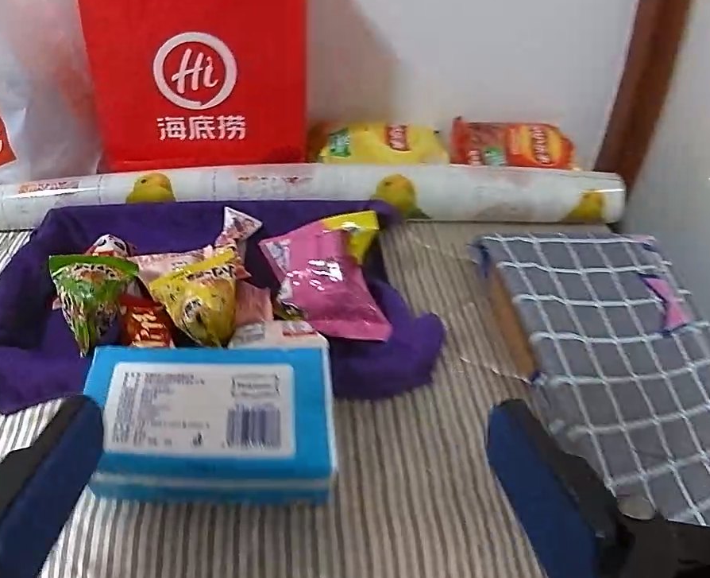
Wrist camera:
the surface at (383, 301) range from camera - 39.2 cm
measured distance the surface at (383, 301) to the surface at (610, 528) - 32.6 cm
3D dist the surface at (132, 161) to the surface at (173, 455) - 37.1 cm
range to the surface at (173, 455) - 24.8 cm
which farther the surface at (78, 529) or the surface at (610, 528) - the surface at (78, 529)
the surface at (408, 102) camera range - 60.4 cm
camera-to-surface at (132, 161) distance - 49.3 cm
